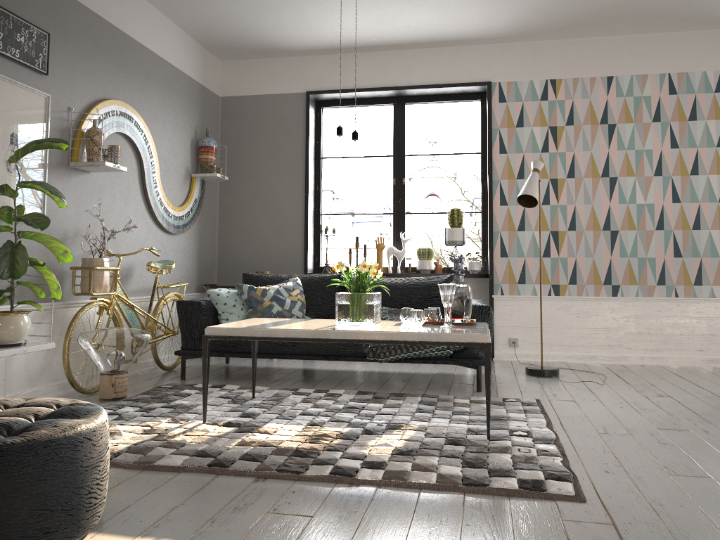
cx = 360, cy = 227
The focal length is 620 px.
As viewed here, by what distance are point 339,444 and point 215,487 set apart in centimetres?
68

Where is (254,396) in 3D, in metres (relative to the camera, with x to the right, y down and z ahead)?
(-0.65, 1.05, 3.86)

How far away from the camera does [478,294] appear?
20.0ft

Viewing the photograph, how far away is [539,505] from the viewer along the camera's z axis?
2.13 metres

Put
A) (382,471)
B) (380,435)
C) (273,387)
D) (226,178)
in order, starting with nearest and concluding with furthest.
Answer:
(382,471) → (380,435) → (273,387) → (226,178)

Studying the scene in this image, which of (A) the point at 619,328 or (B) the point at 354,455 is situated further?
(A) the point at 619,328

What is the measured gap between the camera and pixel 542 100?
585 centimetres

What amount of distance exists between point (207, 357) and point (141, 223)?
7.08ft

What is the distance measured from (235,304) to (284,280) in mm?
522

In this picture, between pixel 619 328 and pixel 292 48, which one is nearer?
pixel 619 328

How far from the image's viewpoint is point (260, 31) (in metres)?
5.72

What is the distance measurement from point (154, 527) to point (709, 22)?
5777 millimetres

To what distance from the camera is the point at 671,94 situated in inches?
222

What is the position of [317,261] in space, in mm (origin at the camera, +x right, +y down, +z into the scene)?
(-435, 352, 6358)

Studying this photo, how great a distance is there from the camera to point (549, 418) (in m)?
3.35

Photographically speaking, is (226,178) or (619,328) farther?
(226,178)

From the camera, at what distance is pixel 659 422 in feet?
11.0

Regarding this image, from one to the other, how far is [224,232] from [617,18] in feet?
13.7

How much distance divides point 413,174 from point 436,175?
1430mm

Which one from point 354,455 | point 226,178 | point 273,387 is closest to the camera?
point 354,455

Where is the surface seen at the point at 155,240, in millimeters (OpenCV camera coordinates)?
(-1709, 111, 5186)

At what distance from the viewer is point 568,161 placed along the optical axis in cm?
576

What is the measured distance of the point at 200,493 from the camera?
2227 millimetres
